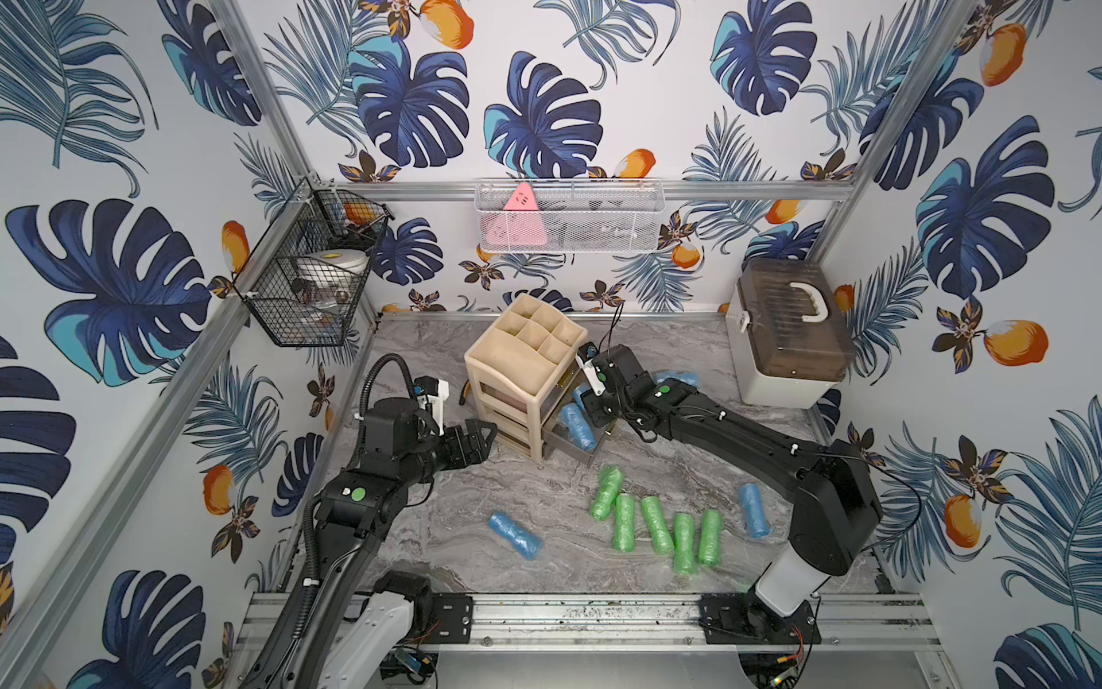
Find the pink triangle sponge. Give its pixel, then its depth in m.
(518, 225), 0.900 m
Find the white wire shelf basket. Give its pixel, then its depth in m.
(580, 216), 1.052 m
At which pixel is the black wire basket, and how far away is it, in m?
(303, 286), 0.958 m
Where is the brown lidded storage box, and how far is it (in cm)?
(789, 325), 100.6 cm
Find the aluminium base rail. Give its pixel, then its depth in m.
(648, 622), 0.771 m
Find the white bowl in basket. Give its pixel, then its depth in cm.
(334, 268), 80.9 cm
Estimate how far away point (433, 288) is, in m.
1.219
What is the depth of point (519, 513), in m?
0.885
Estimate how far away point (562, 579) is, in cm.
80.9
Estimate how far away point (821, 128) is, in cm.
86.9
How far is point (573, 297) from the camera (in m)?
1.256
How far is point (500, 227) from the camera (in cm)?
90.0
